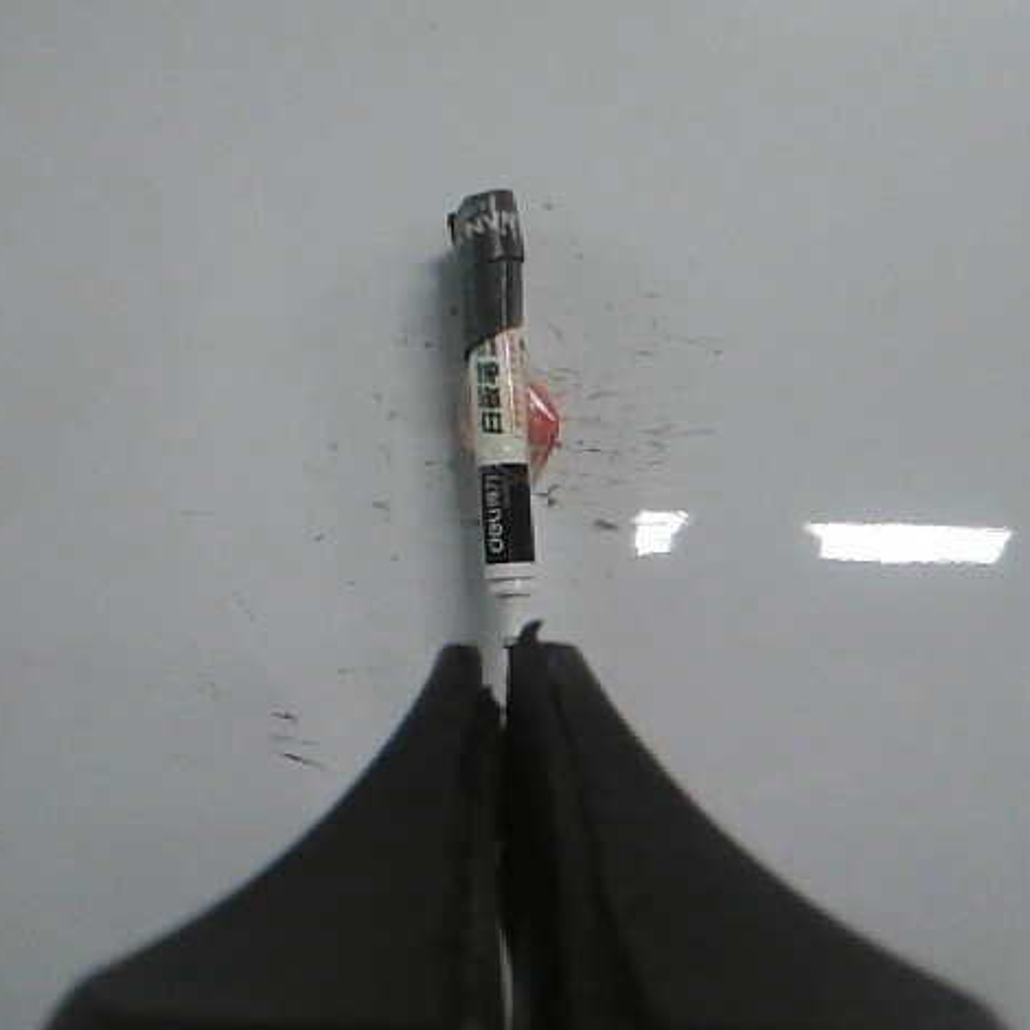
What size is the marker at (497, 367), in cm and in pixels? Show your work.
Physical size ≈ 12.6 cm
Endpoints: (482, 193), (521, 625)
Size in the image = √((521 − 482)² + (625 − 193)²) = 434 px
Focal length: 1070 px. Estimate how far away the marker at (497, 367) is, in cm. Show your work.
Depth = focal length × physical size ÷ size in the image = 1070 × 12.6 ÷ 434 = 31.1 cm
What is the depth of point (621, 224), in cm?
33.3
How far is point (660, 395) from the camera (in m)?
0.327
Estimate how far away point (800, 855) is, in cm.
31.3
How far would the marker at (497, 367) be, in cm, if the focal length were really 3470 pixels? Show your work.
Depth = focal length × physical size ÷ size in the image = 3470 × 12.6 ÷ 434 = 100.7 cm
